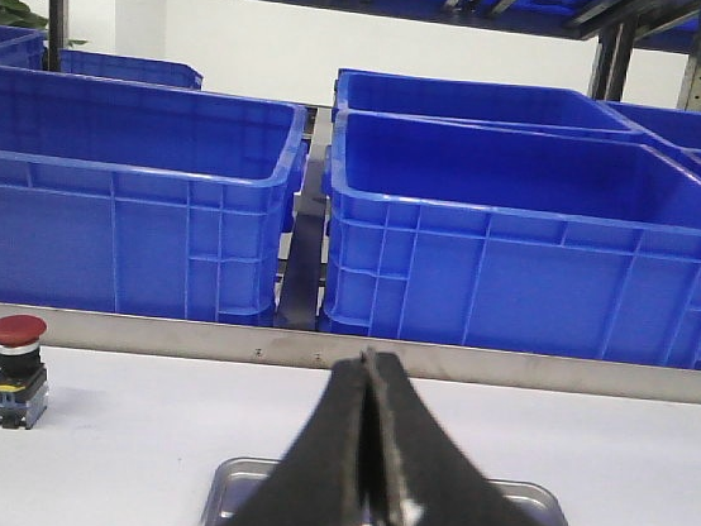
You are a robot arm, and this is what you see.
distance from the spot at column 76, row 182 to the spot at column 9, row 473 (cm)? About 23.6 centimeters
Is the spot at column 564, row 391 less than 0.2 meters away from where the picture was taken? Nope
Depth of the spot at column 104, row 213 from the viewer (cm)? About 54.9 centimeters
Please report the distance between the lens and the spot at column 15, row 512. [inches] About 15.4 inches
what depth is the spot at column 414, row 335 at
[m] About 0.605 meters
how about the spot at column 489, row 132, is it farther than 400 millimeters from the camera Yep
